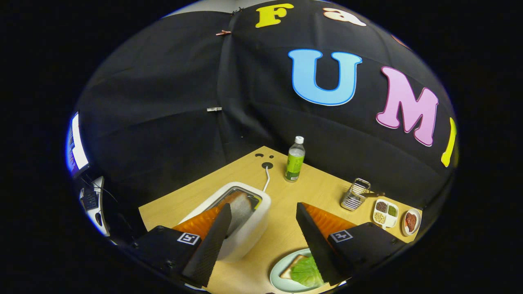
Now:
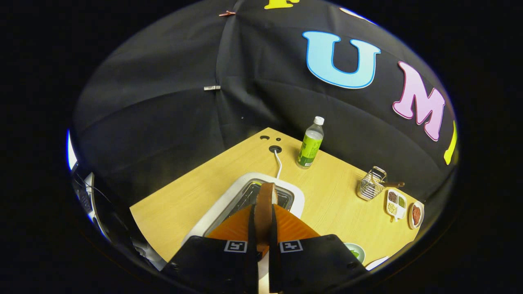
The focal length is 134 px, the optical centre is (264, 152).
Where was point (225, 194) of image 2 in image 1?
[211, 195]
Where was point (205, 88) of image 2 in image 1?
[208, 109]
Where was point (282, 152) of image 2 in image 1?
[273, 167]
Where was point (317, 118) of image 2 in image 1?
[297, 138]
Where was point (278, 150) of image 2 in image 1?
[270, 166]
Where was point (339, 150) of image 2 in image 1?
[326, 165]
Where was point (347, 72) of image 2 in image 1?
[329, 89]
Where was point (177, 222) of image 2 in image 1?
[177, 220]
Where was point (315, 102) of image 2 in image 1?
[302, 121]
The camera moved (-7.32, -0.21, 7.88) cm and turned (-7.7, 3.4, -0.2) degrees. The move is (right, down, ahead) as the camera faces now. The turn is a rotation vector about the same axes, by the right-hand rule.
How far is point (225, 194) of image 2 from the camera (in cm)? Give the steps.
Match in image 1: (211, 195)
Lens distortion: too large to triangulate
Depth ≈ 19.7 cm
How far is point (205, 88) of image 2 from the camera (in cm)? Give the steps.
Match in image 1: (208, 109)
Lens distortion: too large to triangulate
Depth ≈ 59.6 cm
